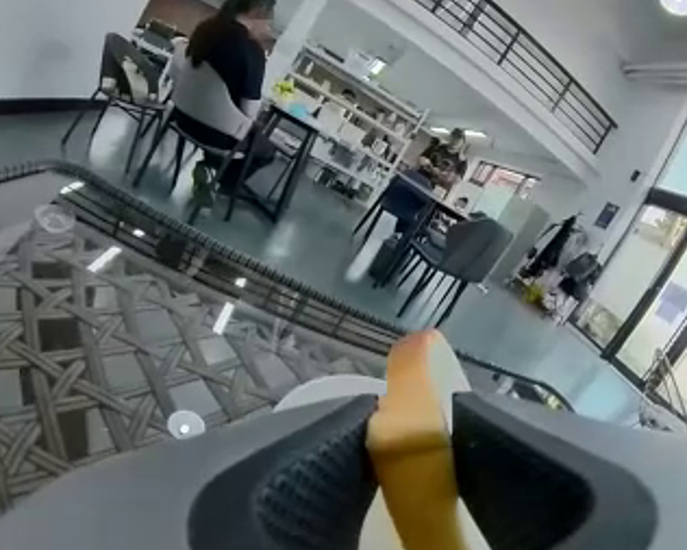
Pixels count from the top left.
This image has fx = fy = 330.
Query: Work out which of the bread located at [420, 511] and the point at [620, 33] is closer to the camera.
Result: The bread located at [420, 511]
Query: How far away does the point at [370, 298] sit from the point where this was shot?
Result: 2.04 m
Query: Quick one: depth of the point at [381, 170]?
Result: 4.45 m
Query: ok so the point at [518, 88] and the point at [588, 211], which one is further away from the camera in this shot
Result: The point at [588, 211]
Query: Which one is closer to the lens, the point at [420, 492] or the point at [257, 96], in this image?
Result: The point at [420, 492]
